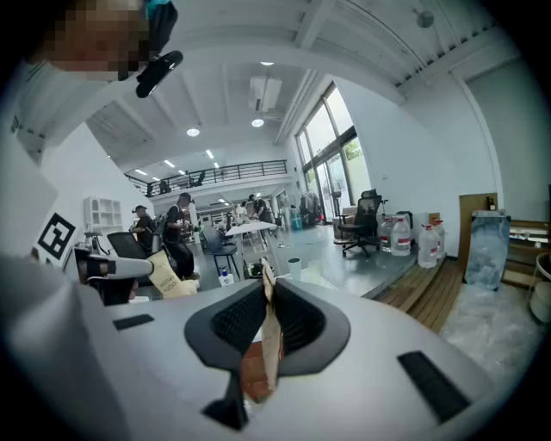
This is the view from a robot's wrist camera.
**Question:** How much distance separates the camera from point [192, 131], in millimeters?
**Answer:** 4266 millimeters

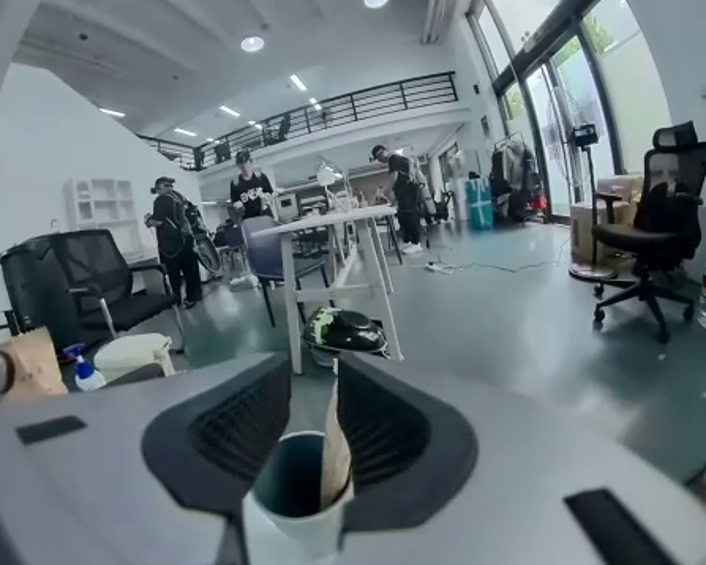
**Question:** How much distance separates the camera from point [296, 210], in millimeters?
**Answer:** 3989 millimeters

